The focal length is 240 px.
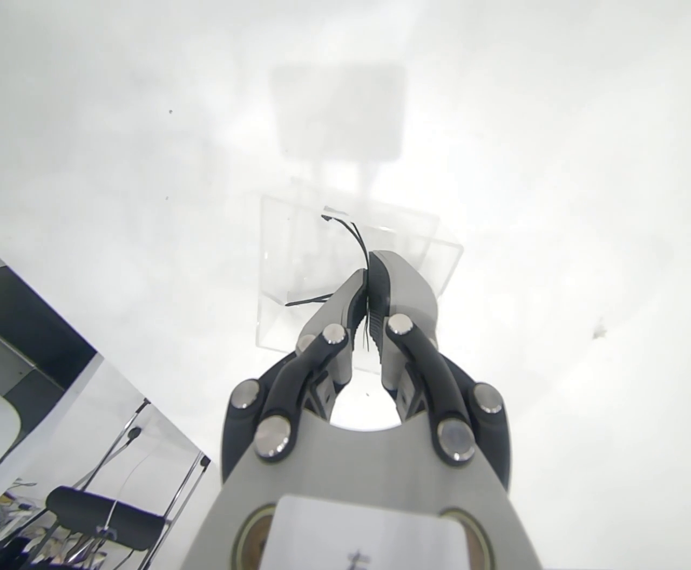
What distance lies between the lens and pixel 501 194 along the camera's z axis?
0.443 feet

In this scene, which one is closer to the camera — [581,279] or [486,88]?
[486,88]

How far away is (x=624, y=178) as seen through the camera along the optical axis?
12.7 cm

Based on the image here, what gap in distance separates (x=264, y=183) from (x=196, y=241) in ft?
0.219

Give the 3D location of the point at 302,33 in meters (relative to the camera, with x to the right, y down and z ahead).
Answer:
(-0.029, -0.107, 0.110)

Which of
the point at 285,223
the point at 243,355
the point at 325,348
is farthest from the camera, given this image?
the point at 243,355

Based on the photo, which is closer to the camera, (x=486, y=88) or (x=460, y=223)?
(x=486, y=88)

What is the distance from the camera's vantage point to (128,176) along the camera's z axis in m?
0.146

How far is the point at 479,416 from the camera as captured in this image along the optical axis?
0.215ft

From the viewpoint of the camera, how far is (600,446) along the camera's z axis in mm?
226

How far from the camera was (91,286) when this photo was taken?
18.5 cm

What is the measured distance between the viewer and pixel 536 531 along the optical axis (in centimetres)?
31.3

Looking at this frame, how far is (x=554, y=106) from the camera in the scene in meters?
0.116

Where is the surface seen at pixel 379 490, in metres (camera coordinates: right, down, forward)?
(0.003, 0.047, 0.050)

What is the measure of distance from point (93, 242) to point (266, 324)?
0.129 metres

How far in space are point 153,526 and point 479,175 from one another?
180.8 cm

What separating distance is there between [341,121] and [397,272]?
0.084m

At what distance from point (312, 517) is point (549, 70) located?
178 mm

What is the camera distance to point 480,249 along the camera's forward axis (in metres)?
0.151

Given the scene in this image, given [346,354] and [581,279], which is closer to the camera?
[346,354]

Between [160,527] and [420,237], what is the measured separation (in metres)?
1.770

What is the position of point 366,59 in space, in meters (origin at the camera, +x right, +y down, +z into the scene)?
(0.000, -0.097, 0.113)

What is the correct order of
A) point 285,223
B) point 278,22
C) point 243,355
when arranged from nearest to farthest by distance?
1. point 278,22
2. point 285,223
3. point 243,355
